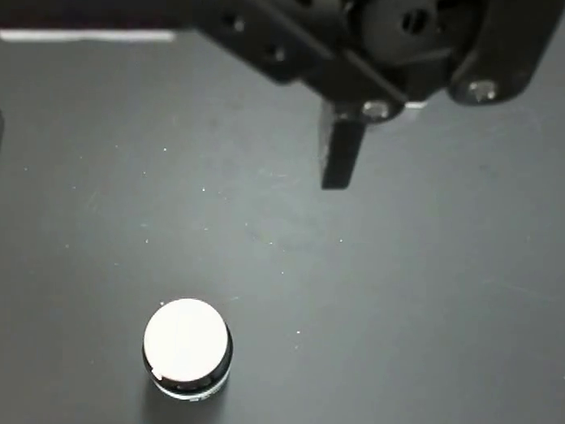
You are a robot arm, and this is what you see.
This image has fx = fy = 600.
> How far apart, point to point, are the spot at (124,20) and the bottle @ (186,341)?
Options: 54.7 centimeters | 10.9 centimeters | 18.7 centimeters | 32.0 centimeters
32.0 centimeters
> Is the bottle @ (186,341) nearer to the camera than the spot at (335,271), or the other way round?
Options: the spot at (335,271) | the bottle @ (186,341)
the bottle @ (186,341)
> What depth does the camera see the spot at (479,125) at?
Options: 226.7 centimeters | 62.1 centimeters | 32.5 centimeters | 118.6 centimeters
62.1 centimeters
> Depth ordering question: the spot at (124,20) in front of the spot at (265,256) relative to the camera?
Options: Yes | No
Yes
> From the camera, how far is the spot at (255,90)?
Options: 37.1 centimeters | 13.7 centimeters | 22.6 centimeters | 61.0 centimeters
61.0 centimeters
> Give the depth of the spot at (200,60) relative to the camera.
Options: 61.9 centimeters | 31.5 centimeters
61.9 centimeters
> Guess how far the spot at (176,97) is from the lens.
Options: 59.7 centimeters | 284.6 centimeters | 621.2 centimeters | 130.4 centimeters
59.7 centimeters
